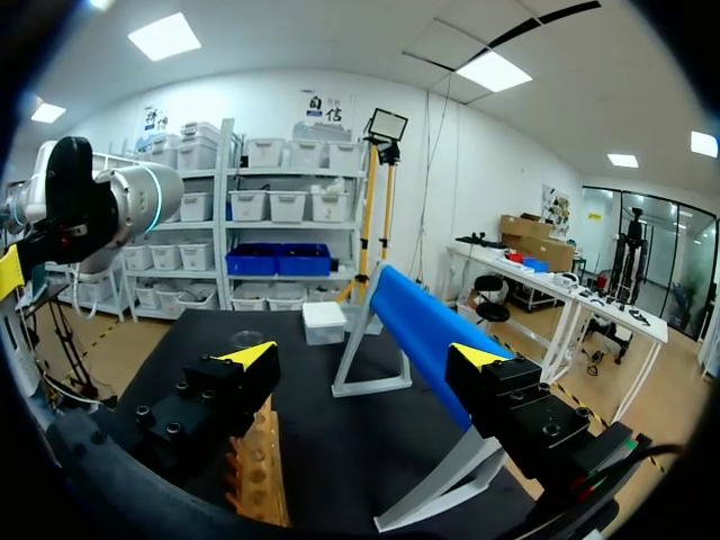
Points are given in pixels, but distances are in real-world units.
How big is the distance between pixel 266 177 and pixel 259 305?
1.149 metres

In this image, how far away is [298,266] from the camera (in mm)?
1776

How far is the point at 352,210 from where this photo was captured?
7.497 ft

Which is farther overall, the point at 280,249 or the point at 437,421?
the point at 280,249

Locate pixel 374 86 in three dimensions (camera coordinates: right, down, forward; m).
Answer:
(0.100, -1.957, 2.096)

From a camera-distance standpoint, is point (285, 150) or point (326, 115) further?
point (326, 115)

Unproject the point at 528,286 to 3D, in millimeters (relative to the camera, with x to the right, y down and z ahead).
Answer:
(2157, 309, 2592)

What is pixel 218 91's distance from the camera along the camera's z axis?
166.0 centimetres

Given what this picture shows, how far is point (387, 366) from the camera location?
51.6cm

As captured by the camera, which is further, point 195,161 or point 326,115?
point 326,115

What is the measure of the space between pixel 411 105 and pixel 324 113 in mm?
1007

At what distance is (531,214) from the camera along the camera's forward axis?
3.044 m

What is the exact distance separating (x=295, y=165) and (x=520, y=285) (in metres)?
3.021

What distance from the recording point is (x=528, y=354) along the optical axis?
1664 mm

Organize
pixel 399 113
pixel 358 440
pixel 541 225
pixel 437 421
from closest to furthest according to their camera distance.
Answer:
pixel 358 440
pixel 437 421
pixel 399 113
pixel 541 225

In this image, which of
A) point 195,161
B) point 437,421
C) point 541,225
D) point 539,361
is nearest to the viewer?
point 437,421

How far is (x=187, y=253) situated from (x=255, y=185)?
881 millimetres

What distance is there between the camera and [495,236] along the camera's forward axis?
9.868 feet

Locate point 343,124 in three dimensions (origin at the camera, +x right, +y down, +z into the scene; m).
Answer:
(-0.218, -1.421, 2.135)

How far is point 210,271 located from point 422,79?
2.871 metres

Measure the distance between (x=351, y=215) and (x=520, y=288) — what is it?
2418mm

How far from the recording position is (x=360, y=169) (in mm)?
1867

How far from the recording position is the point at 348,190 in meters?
2.231
